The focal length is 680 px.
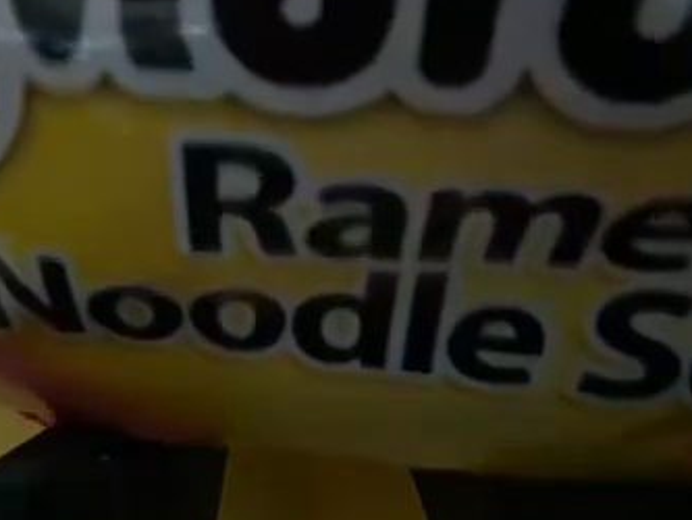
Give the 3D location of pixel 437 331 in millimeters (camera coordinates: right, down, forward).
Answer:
(7, 6, 58)

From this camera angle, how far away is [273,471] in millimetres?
125

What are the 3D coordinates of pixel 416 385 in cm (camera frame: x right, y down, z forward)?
(0.6, 1.1, 6.2)

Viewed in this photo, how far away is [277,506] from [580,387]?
0.259 feet

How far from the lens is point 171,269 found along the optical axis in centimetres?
5.3

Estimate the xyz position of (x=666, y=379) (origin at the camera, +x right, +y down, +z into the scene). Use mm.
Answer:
(26, 10, 60)

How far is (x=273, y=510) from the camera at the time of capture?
0.124 meters

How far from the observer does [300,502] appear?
0.125 meters

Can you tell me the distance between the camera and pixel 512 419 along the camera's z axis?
6.5 cm

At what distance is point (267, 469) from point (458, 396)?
2.81 inches

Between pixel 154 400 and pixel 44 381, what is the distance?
0.036 ft

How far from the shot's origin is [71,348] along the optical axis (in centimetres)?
6.0

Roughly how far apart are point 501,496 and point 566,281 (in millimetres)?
30

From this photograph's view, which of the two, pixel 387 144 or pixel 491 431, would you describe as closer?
pixel 387 144

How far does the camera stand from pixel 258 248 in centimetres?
5.2

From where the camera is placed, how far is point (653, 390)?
6.1 cm

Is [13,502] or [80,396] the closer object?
[13,502]

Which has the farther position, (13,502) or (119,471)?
(119,471)

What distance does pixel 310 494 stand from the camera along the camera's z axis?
0.412 ft

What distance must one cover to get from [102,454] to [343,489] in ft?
0.241
